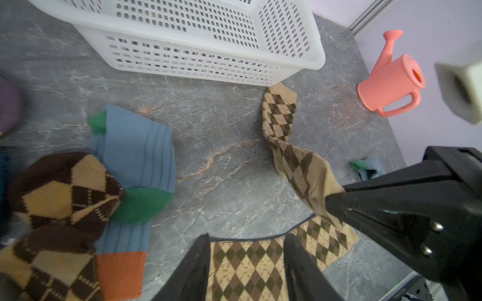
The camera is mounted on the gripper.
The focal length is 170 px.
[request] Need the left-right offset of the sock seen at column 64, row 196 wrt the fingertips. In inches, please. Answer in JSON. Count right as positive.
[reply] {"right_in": -7.1}
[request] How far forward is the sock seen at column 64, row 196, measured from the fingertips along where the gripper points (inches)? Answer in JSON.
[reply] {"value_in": 2.7}
